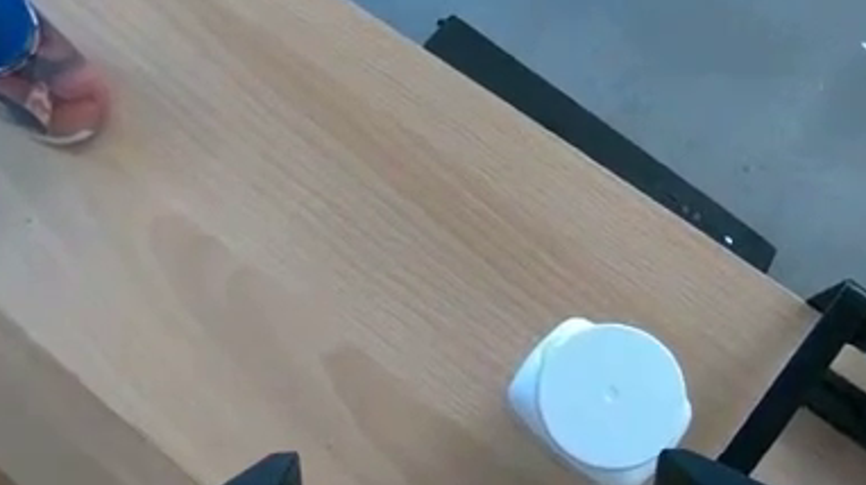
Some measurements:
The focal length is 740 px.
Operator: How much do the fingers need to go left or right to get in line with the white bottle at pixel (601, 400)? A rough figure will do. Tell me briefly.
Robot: Roughly 37 mm to the right.
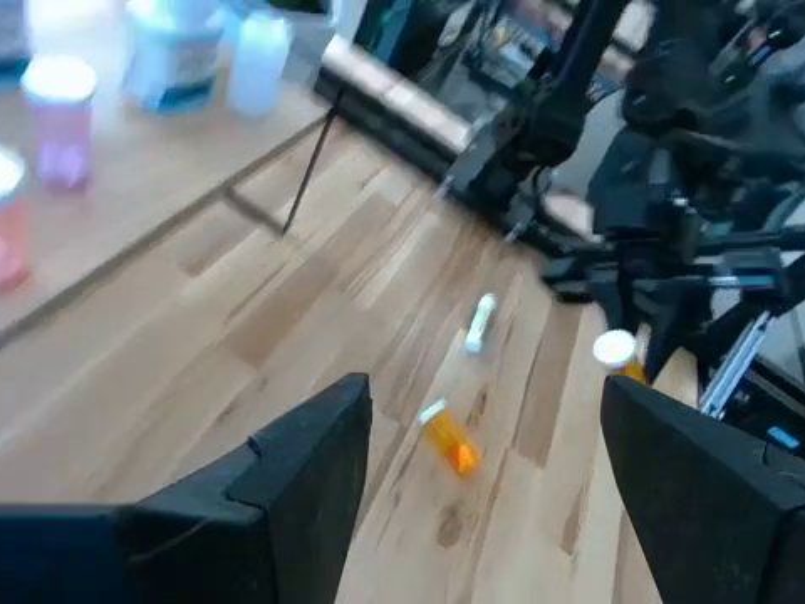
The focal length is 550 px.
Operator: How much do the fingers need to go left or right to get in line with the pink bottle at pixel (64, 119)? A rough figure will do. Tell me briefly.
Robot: Roughly 192 mm to the left.
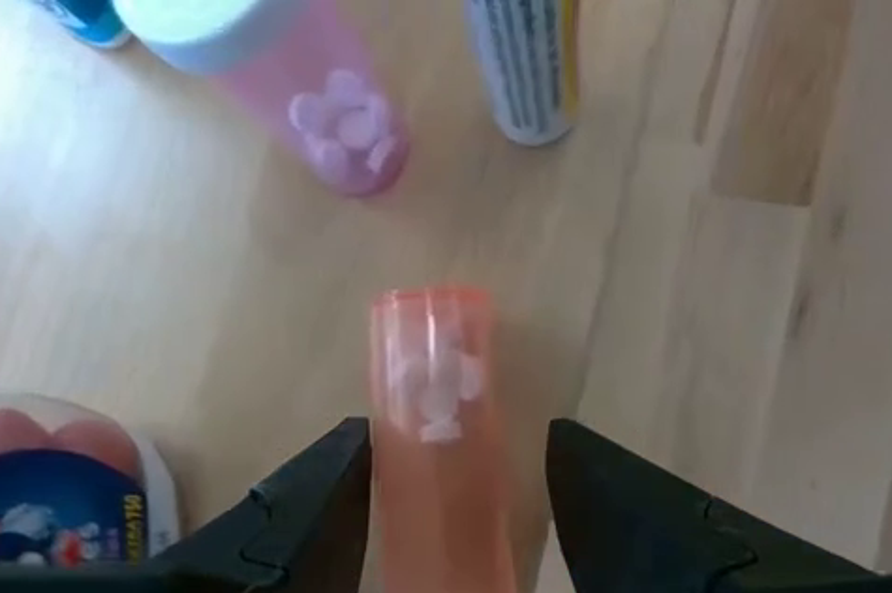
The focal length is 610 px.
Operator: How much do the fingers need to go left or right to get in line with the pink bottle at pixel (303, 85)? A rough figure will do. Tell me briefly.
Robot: Roughly 28 mm to the left.
